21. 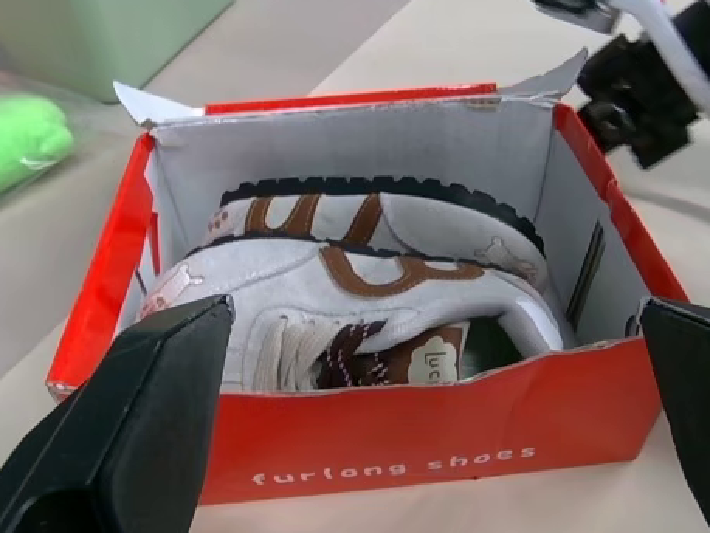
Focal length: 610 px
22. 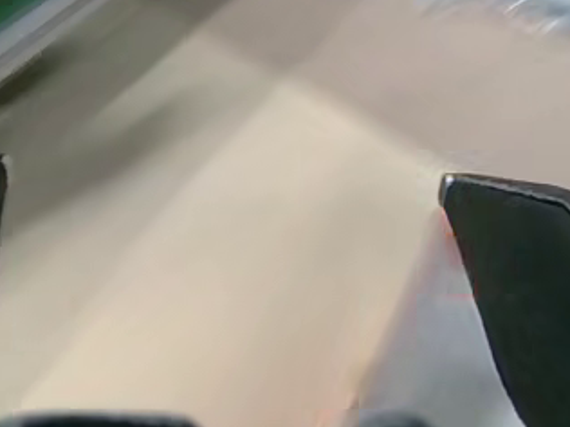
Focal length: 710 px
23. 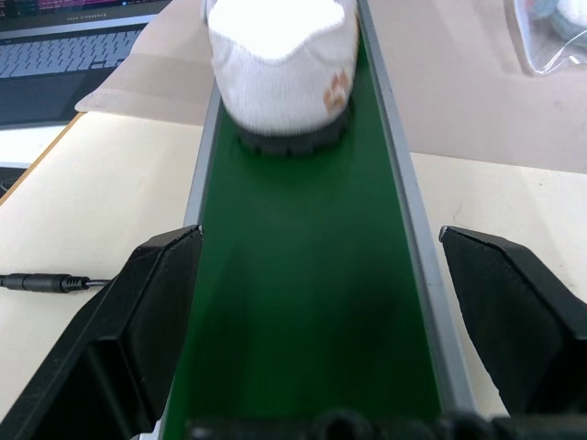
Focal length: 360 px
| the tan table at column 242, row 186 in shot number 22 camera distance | 33.9 centimeters |
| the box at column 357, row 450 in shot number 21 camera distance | 20.2 centimeters |
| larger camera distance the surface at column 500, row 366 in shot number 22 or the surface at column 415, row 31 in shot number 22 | the surface at column 415, row 31 in shot number 22 |
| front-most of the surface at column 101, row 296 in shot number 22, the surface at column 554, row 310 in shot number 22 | the surface at column 554, row 310 in shot number 22 |
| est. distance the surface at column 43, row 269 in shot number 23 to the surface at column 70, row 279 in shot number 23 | 2.5 centimeters |
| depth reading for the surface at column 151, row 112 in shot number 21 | 27.3 centimeters |
